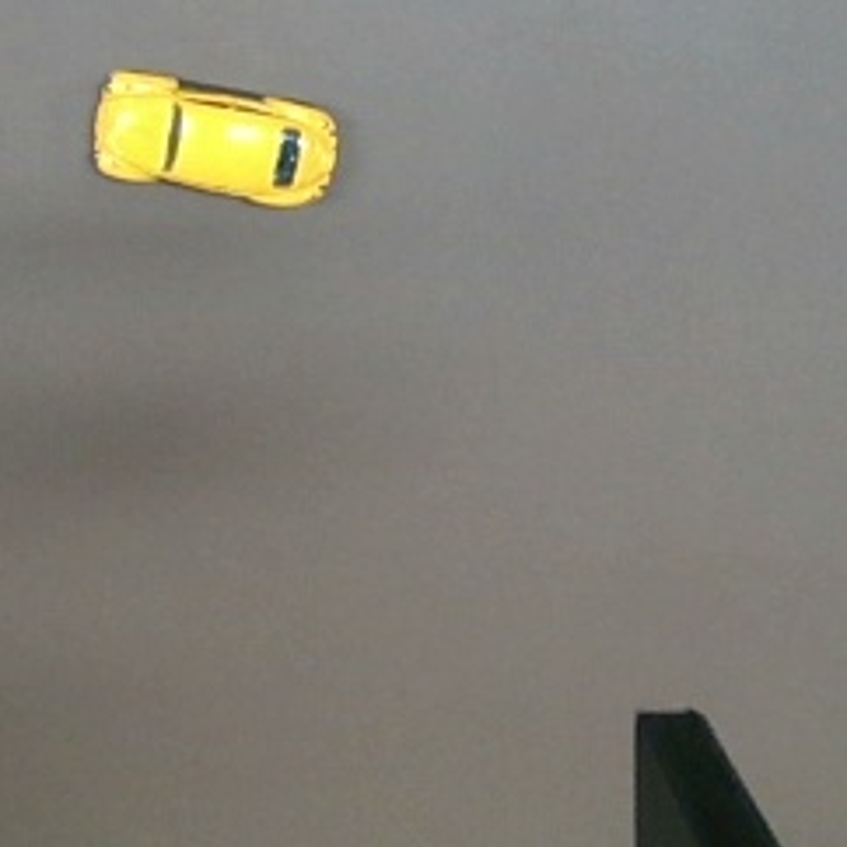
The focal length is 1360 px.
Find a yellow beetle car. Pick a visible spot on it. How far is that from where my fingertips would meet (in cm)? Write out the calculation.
Where the fingertips would meet: pixel (241, 736), depth ≈ 16.4 cm
Yellow beetle car: pixel (225, 141), depth ≈ 57.4 cm
Ahead = object depth - fingertip depth = 57.4 - 16.4 = 41.0 cm
Right of the fingertips ≈ -3.4 cm
Down from the fingertips ≈ -10.3 cm
Total distance = √(ahead² + right² + down²) = √(41.0² + (-3.4)² + (-10.3)²) = 42.4 cm
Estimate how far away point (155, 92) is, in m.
0.577
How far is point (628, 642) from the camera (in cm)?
65.3
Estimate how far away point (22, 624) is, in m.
0.657
